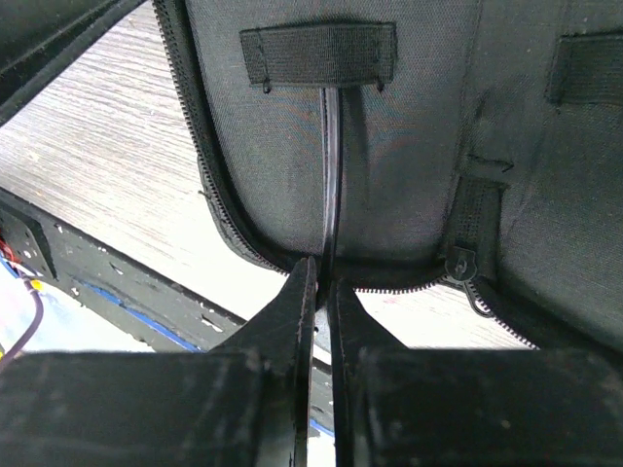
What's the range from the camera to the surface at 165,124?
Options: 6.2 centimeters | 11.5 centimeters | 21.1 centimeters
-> 21.1 centimeters
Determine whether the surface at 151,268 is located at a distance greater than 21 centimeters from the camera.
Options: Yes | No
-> Yes
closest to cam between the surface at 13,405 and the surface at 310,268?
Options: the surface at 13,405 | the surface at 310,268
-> the surface at 13,405
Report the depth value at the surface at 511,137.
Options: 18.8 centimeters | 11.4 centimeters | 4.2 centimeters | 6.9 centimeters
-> 11.4 centimeters
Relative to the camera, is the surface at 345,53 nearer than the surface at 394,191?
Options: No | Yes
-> Yes
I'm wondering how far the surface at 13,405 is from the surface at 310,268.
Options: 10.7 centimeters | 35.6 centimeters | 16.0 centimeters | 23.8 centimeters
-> 10.7 centimeters
